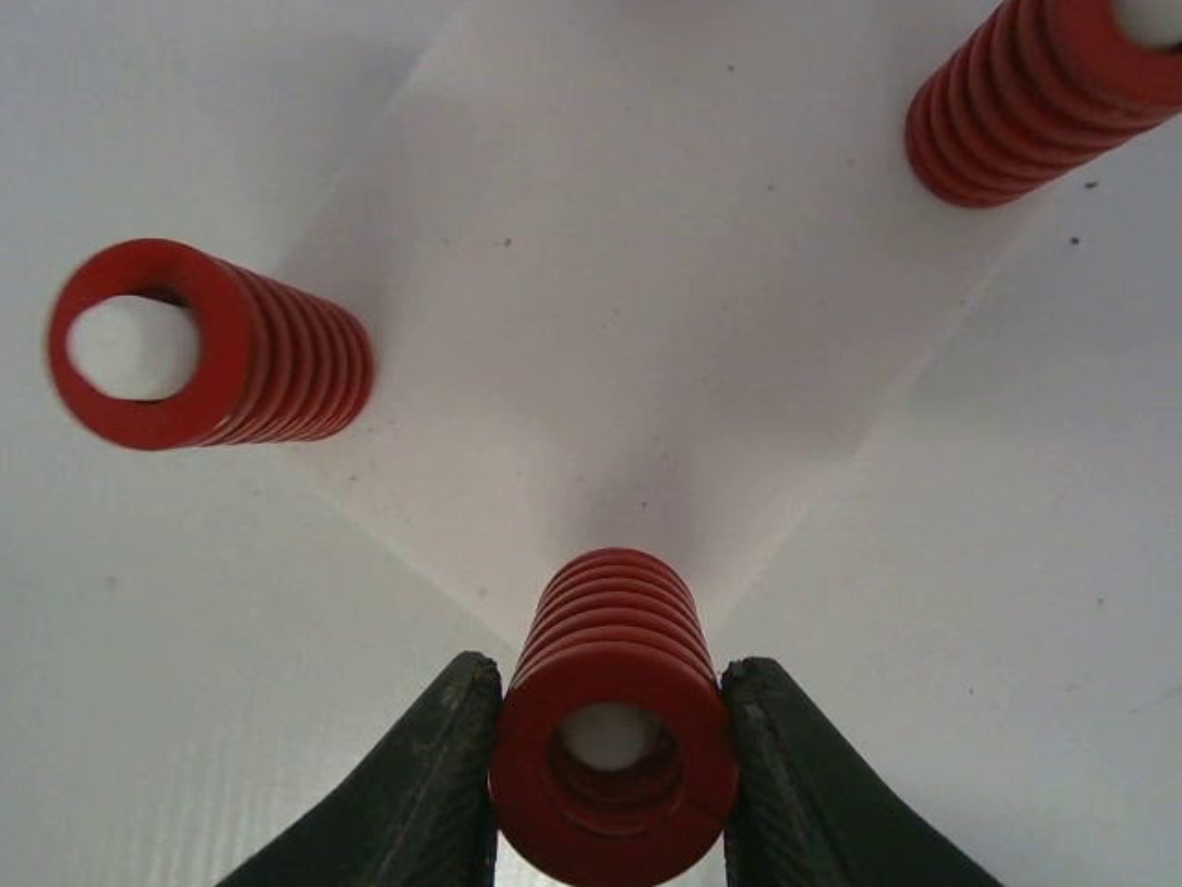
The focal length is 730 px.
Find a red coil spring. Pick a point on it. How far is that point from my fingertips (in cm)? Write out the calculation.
Where the fingertips would meet: at (597, 695), depth ≈ 9.6 cm
Red coil spring: at (285, 364), depth ≈ 11.4 cm
Forward = object depth - fingertip depth = 11.4 - 9.6 = 1.8 cm
Right of the fingertips ≈ -4.9 cm
Down from the fingertips ≈ -4.6 cm
Distance = sqrt(forward^2 + right^2 + down^2) = sqrt(1.8^2 + (-4.9)^2 + (-4.6)^2) = 7.0 cm
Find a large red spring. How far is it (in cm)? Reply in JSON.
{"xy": [617, 638], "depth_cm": 8.3}
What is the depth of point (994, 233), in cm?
15.4
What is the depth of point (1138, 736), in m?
0.170
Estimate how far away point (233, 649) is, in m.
0.171
